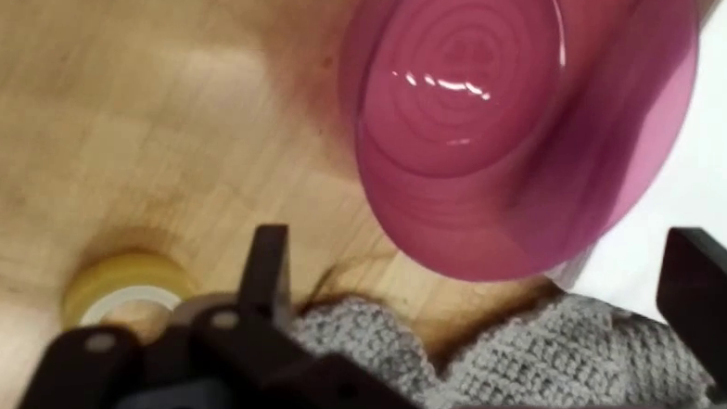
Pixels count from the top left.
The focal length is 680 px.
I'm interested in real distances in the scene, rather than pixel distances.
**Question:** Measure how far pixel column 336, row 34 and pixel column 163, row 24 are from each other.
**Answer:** 2.2 in

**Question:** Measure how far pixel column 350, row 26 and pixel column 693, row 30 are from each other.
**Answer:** 4.3 in

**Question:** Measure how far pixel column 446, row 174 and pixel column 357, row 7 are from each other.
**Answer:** 3.0 in

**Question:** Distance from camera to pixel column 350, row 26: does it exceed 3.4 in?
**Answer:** yes

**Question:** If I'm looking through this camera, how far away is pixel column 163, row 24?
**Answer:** Approximately 7.8 in.

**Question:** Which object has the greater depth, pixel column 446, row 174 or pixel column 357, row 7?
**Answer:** Pixel column 446, row 174 lies farther out.

